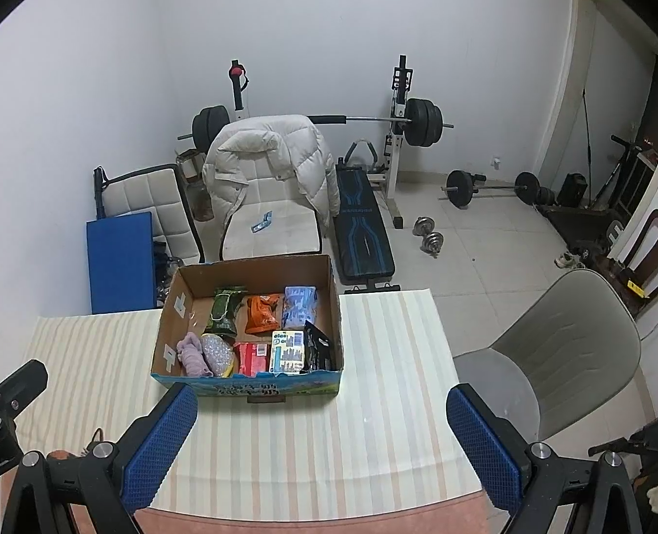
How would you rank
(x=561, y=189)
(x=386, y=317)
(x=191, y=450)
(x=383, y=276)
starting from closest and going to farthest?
(x=191, y=450)
(x=386, y=317)
(x=383, y=276)
(x=561, y=189)

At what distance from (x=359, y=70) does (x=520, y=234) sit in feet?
5.266

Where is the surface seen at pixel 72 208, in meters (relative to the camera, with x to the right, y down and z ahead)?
(-0.915, -0.241, 0.782)

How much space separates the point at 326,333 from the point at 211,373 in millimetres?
236

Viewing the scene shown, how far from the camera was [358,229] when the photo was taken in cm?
165.6

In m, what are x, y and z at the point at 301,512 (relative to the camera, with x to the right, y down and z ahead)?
(-0.041, 0.389, 0.362)

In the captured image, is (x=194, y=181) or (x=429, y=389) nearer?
(x=429, y=389)

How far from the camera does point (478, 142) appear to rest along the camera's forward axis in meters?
2.027

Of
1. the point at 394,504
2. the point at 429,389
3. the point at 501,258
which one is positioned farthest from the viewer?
the point at 501,258

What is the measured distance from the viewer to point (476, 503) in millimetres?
353

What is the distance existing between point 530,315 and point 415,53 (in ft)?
5.654

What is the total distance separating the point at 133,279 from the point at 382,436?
96.9 cm

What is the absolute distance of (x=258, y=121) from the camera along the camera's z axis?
1.190 meters

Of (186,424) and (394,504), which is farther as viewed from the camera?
(394,504)

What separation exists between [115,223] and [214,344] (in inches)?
30.21

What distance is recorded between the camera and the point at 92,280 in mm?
878

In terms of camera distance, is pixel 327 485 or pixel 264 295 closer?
pixel 327 485

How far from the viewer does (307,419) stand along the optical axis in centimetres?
47.9

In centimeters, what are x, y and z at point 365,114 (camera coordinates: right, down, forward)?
(25.2, -104.8, 186.6)

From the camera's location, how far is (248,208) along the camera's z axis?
53.75 inches

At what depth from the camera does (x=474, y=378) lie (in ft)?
2.599

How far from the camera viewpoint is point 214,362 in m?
0.507

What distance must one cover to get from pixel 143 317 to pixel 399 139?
1701 mm
